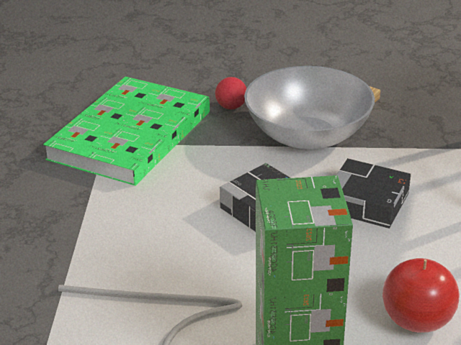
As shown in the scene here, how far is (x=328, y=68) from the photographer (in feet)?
3.99

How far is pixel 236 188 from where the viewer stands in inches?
40.86

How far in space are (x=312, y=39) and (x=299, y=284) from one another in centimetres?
71.9

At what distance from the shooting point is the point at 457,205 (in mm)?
1058

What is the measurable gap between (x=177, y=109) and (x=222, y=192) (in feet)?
0.64

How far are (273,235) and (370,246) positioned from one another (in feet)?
0.99

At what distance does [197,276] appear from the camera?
0.96 m

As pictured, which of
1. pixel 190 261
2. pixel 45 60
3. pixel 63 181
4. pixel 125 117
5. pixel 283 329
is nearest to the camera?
pixel 283 329

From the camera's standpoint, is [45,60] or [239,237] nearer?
[239,237]

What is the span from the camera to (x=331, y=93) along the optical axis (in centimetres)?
121.9

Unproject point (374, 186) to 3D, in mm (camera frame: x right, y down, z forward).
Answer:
(161, 16, 1041)

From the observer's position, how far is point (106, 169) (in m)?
1.11

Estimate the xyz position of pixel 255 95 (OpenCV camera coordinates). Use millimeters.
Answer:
(32, -99, 1191)

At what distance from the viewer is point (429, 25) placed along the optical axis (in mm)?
1442

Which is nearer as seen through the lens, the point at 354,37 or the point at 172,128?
the point at 172,128

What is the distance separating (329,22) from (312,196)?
0.75 meters

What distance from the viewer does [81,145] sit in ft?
3.71
